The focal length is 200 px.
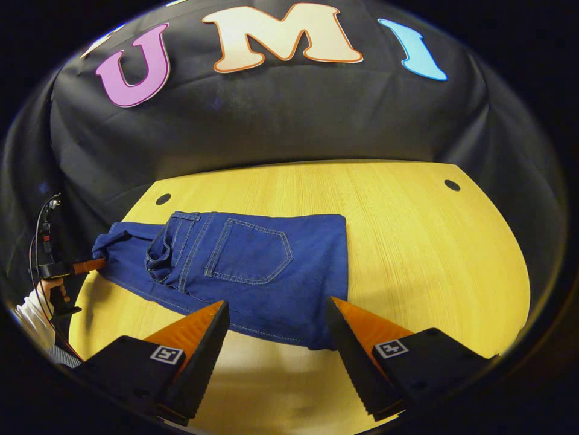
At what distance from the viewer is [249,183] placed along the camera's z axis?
0.527 m

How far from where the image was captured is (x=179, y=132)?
451mm

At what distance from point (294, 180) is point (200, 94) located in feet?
1.230

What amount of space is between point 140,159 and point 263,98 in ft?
1.608

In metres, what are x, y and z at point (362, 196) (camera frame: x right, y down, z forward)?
(0.172, -0.057, 0.426)

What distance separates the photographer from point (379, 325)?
9.8cm

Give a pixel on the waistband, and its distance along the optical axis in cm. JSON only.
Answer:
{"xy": [172, 244], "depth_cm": 30.5}

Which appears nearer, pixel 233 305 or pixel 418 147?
pixel 233 305

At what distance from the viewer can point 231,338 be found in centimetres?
21.6

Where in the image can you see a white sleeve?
[31,317]

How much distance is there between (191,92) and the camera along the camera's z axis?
1.150 feet

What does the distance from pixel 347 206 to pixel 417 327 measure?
30.7 centimetres

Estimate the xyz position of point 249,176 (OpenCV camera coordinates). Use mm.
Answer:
(-119, -142, 559)

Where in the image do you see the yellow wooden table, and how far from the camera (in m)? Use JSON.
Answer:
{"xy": [420, 241], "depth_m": 0.303}

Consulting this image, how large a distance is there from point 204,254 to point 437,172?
2.207 feet

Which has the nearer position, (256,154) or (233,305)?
(233,305)

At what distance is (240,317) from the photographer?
23.2 centimetres

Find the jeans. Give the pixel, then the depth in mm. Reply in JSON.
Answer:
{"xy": [251, 266], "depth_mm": 285}

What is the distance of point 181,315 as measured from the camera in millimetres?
248

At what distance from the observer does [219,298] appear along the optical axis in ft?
0.831

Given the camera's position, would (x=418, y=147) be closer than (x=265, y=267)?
No
